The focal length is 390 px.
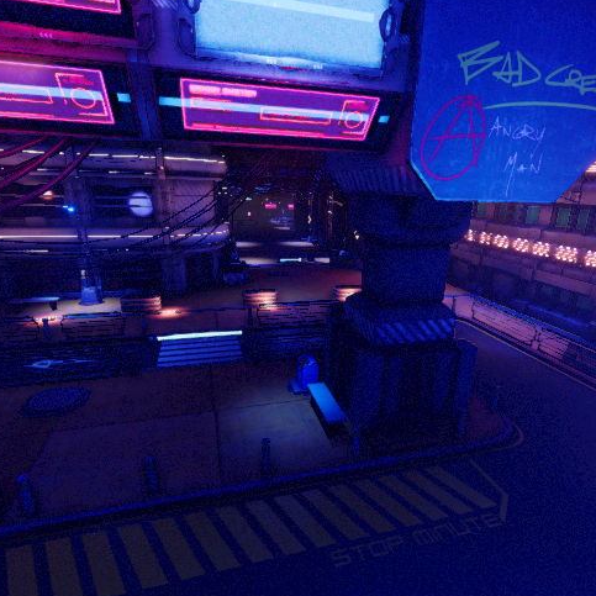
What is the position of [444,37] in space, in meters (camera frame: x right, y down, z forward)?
(2.78, -4.85, 7.52)

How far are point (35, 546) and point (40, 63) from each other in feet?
31.6

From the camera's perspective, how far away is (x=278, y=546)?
28.6 feet

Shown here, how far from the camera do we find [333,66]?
718 cm

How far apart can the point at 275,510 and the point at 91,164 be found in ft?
75.0

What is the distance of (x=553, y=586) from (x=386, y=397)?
607cm

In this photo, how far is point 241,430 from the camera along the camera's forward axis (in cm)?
1273

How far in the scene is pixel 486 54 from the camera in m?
7.79

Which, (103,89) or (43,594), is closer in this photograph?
(103,89)

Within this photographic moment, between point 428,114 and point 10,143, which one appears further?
point 10,143

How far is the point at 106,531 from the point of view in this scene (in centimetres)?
921

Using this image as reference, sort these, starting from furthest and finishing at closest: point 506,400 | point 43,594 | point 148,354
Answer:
point 148,354 → point 506,400 → point 43,594

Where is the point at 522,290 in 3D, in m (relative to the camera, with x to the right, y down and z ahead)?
(15.08, -0.43, 25.62)

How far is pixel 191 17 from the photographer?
6.46 metres

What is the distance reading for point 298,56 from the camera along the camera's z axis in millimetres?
7060

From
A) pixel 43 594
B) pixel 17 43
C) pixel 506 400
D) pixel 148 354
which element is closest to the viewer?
pixel 17 43

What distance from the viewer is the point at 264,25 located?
6771mm

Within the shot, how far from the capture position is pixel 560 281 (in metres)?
22.2

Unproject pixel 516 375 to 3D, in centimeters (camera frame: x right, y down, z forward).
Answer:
(978, 351, 1690)

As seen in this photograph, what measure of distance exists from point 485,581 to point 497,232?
24191 millimetres

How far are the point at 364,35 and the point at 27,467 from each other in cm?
1328

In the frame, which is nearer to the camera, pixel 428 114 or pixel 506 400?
pixel 428 114

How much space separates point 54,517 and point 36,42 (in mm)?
9682
